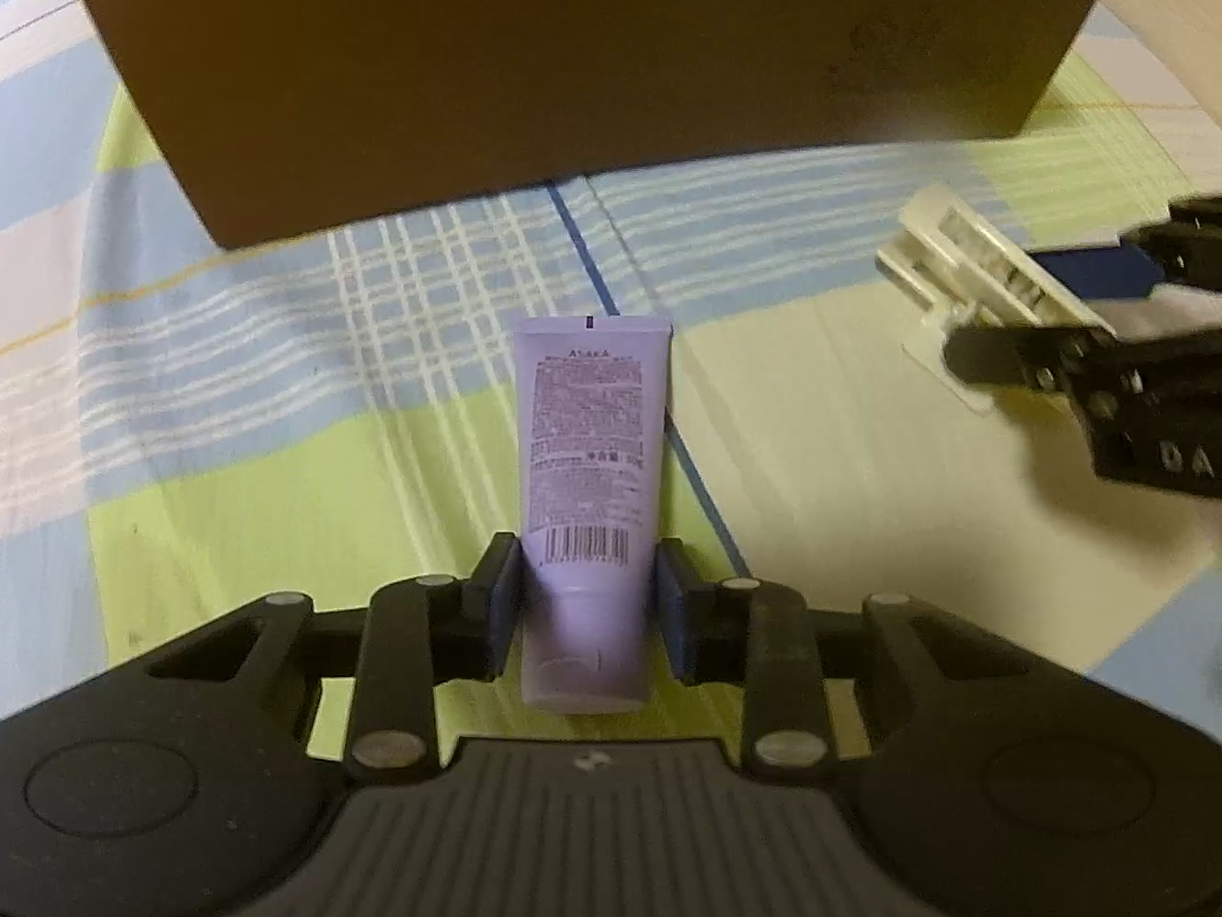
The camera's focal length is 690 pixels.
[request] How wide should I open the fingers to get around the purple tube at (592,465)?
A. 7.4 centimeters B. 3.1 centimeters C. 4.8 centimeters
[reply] B
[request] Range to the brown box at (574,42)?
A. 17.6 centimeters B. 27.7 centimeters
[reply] A
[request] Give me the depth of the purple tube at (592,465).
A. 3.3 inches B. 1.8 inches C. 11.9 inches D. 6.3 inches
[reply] D
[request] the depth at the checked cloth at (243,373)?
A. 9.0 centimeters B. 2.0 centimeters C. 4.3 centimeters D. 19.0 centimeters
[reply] D
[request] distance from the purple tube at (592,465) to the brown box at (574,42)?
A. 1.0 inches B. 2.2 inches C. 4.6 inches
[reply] C
